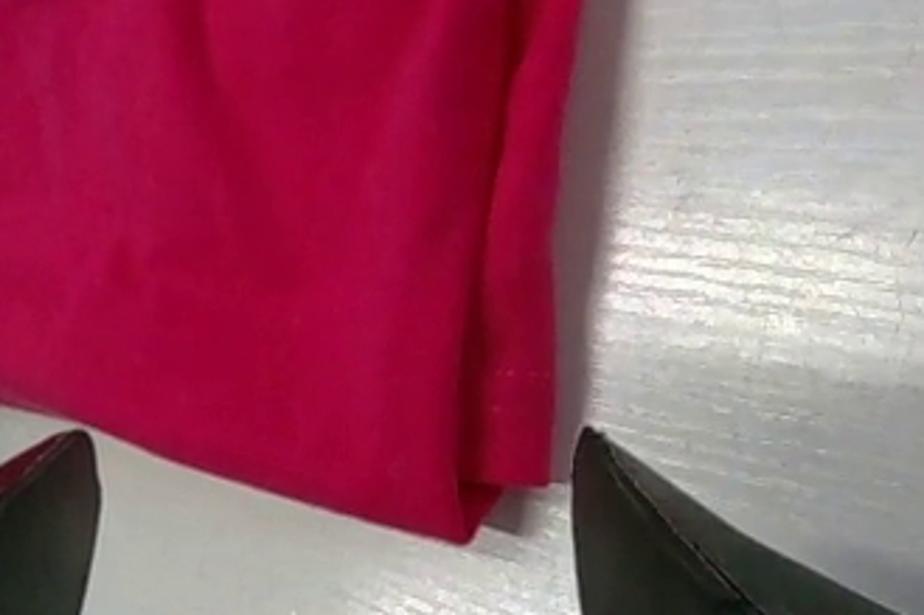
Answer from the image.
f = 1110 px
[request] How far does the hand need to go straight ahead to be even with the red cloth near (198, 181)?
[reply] Around 11.0 cm
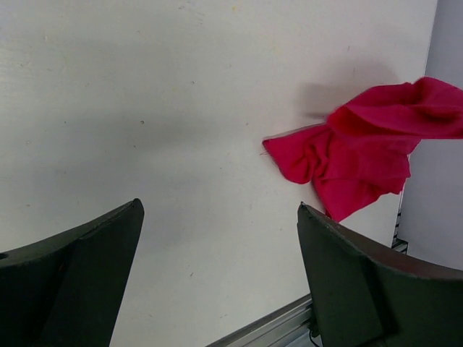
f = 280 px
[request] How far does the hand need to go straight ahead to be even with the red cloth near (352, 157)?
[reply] Around 20.5 cm
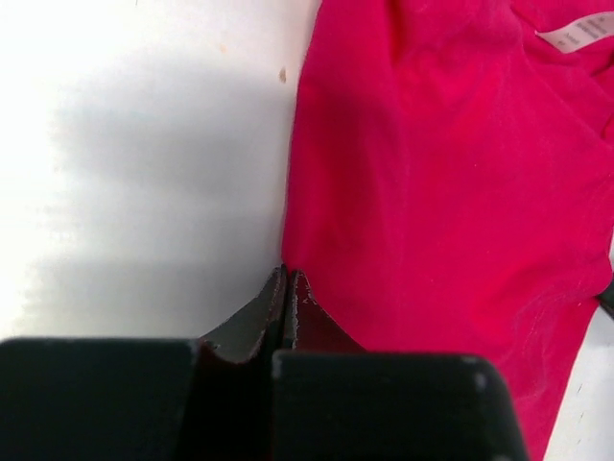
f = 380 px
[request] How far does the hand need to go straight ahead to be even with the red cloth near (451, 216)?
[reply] Around 4.2 cm
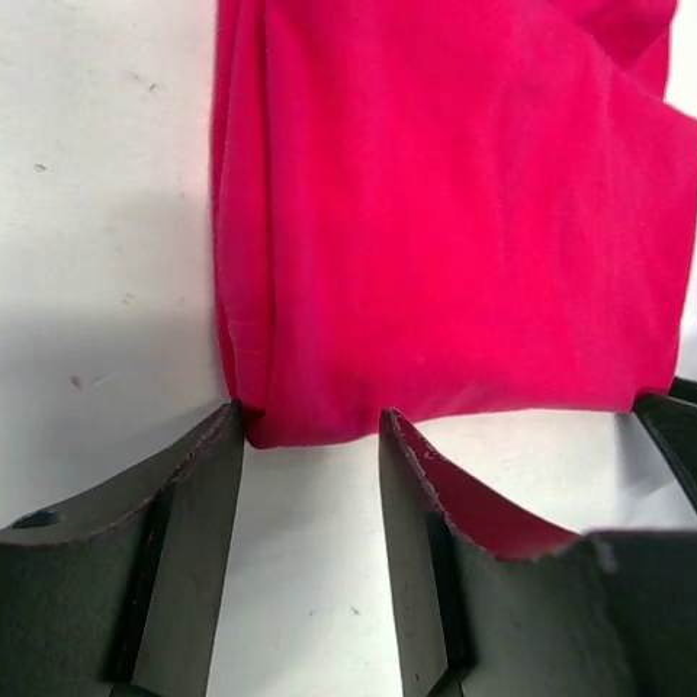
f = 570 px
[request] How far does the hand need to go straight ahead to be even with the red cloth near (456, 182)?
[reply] Around 7.5 cm
